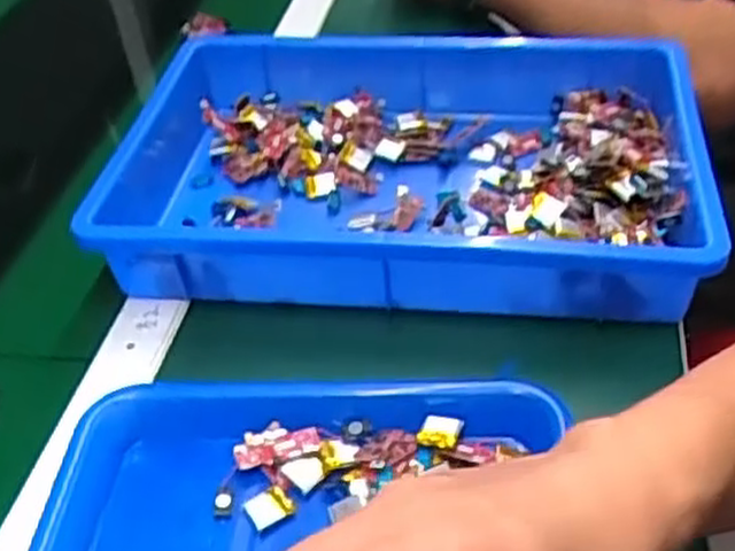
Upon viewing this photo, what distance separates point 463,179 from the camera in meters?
0.61

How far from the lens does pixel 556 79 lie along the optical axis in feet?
2.10

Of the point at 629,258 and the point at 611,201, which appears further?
the point at 611,201

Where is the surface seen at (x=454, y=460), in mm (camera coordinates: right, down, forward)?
(42, 91, 428)

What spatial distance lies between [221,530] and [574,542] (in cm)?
22.5

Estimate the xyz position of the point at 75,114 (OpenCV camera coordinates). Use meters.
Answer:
(-0.465, -0.257, 1.424)

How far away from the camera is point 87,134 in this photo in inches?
57.89

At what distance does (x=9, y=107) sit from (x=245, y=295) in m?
0.95

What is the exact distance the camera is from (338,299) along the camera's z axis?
0.53m

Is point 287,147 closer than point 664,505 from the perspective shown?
No

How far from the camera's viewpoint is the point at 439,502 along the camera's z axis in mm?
249

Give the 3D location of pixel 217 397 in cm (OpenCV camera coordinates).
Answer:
(-7.8, 6.4, 45.8)

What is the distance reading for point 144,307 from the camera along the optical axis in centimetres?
54.8

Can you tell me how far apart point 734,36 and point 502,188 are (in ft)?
0.64

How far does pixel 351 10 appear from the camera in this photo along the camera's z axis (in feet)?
2.94

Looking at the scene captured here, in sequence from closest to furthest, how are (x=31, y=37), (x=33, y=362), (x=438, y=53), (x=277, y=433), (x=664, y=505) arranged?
1. (x=664, y=505)
2. (x=277, y=433)
3. (x=33, y=362)
4. (x=438, y=53)
5. (x=31, y=37)

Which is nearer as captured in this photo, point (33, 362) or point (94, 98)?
point (33, 362)

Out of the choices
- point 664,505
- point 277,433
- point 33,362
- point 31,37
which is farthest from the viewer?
point 31,37

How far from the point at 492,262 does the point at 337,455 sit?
133 mm

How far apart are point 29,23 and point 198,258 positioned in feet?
2.82

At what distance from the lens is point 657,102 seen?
60.7 centimetres

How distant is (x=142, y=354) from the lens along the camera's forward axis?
20.69 inches

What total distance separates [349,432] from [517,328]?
0.413 ft
